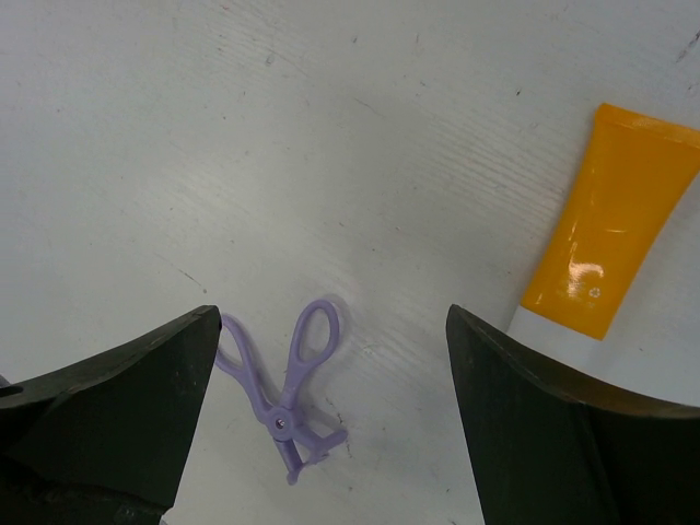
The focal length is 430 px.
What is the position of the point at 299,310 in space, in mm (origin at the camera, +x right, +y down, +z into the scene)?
(-28, 22, 233)

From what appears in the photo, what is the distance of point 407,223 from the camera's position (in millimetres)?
210

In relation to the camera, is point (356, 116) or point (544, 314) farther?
point (356, 116)

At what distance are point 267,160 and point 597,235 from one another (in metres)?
0.161

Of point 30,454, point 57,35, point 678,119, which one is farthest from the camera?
point 57,35

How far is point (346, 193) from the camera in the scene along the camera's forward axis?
218 mm

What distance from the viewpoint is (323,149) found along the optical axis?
219 mm

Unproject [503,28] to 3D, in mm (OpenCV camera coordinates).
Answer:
(68, -106, 188)

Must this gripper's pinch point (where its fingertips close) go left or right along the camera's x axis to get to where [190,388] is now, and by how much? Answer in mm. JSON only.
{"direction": "left", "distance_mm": 40}

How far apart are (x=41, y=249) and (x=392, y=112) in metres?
0.252

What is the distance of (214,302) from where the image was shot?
249 millimetres

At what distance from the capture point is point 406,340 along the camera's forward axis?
21.7cm

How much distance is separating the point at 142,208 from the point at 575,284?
0.779ft

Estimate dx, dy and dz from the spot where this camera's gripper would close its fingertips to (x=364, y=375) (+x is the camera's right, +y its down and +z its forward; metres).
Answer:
(0.014, 0.040, 0.076)

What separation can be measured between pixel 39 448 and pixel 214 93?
8.36 inches

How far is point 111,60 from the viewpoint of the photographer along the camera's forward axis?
254mm

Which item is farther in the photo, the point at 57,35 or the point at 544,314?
the point at 57,35

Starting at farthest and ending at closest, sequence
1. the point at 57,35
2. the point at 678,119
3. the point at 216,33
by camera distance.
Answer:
1. the point at 57,35
2. the point at 216,33
3. the point at 678,119

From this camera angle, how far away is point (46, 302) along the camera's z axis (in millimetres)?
291

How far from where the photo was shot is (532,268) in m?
0.195

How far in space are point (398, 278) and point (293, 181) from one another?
2.96 inches

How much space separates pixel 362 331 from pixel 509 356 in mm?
130

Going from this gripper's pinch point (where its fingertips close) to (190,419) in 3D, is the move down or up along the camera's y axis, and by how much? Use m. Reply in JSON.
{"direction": "down", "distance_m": 0.028}

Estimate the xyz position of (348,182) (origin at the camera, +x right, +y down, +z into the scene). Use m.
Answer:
(-0.001, -0.044, 0.217)

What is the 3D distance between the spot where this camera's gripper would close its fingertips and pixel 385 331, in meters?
0.076

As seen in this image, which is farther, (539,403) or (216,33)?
(216,33)

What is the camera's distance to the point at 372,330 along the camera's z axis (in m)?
0.222
